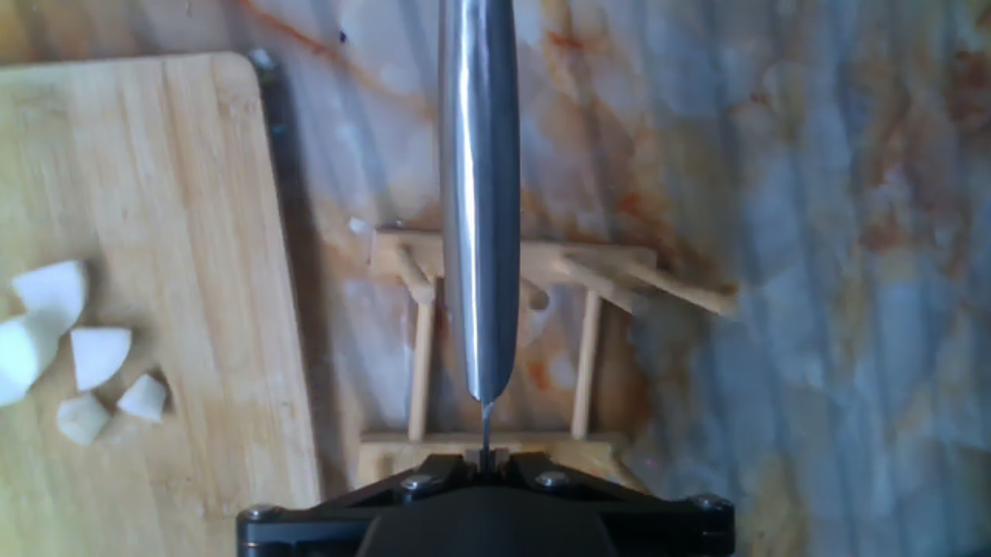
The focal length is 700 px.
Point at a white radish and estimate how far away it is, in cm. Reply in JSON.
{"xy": [101, 342], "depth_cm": 30.9}
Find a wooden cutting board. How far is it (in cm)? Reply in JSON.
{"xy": [140, 184], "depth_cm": 31.0}
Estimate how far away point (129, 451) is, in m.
0.329
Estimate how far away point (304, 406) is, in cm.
34.9
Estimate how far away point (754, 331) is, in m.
0.435
